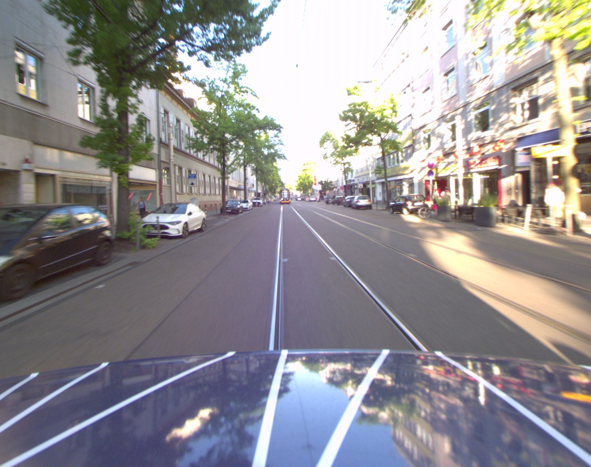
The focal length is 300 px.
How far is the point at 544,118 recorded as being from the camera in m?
15.1

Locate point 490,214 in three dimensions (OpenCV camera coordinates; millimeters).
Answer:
(7948, -822, 12528)

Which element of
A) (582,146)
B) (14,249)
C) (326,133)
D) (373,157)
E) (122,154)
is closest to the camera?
(14,249)

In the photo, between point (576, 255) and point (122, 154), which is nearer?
point (576, 255)

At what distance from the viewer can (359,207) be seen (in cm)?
3142

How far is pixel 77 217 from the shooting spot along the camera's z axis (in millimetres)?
6773

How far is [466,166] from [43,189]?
2521 cm

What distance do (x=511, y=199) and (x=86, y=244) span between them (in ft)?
68.9

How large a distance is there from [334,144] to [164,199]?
2815 centimetres

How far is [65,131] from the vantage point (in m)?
12.4

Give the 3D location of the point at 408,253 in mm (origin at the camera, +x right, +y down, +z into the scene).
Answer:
(3095, 497, 8498)

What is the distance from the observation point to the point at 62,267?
615 cm

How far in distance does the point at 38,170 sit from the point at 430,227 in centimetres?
1681

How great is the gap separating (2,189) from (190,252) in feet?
24.6

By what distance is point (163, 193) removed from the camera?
2331cm

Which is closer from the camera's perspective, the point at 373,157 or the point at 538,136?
the point at 538,136

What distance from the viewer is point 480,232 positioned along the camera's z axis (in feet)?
40.7

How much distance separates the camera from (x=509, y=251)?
8.41 metres

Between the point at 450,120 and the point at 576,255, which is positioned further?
the point at 450,120

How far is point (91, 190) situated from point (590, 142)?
2474 cm

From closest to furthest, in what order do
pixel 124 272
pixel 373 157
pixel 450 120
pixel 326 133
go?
pixel 124 272
pixel 450 120
pixel 326 133
pixel 373 157

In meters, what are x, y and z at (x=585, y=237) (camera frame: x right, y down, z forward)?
(9.29, 0.05, 10.03)

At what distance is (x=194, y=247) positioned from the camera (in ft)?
35.3
